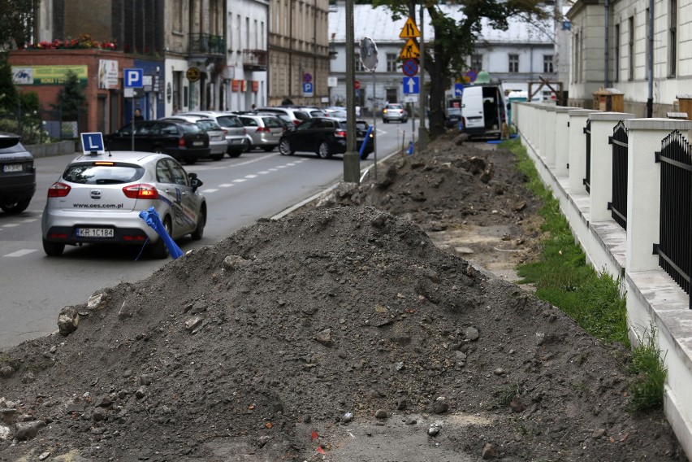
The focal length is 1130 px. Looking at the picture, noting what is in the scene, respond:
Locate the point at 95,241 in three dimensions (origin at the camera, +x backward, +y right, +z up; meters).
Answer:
(-14.97, -3.31, -0.15)

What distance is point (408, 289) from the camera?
8.02 meters

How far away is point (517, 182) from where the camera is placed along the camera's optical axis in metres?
22.4

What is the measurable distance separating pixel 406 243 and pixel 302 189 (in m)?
19.1

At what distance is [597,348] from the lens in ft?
22.5

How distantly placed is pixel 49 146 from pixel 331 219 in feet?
106

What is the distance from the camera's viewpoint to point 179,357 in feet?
23.5

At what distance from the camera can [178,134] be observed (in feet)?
121

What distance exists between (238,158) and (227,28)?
96.6 ft

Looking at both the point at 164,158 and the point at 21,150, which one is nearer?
the point at 164,158

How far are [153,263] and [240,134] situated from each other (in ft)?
93.5

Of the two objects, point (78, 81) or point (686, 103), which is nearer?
point (686, 103)

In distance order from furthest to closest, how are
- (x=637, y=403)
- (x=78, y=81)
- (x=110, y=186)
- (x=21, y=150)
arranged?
(x=78, y=81) > (x=21, y=150) > (x=110, y=186) > (x=637, y=403)

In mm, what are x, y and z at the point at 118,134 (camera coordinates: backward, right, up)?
(-37812, -7584, 3215)

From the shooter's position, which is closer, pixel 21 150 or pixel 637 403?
pixel 637 403

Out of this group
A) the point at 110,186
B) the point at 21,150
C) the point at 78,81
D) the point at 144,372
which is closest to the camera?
the point at 144,372

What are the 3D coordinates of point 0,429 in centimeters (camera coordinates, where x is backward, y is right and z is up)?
(-656, -200, -115)

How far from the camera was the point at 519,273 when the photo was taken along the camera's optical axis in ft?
39.2

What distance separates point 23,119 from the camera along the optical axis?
131ft

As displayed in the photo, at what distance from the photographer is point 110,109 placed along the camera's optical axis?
50156 mm

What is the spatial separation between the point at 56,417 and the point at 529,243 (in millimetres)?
8579

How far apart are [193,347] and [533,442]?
2.30m

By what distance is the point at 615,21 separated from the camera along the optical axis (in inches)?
1596
